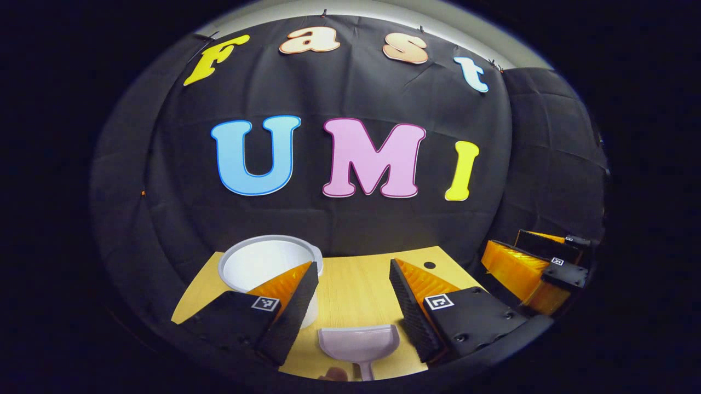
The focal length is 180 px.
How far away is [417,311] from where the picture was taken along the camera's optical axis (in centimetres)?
6.6

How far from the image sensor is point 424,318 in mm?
58

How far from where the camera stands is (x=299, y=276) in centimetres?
10.9

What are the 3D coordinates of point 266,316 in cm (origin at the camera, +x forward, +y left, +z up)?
(5.6, 3.7, -5.9)

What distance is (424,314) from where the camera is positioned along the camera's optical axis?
61 millimetres

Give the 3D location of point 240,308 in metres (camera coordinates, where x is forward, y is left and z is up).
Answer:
(0.056, 0.053, -0.060)

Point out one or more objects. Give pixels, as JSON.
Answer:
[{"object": "light wooden table", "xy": [356, 290]}]

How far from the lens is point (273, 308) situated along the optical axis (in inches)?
2.44

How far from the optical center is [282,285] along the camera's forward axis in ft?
0.31

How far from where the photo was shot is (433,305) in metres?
0.06

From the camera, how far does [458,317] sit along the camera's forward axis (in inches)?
1.92
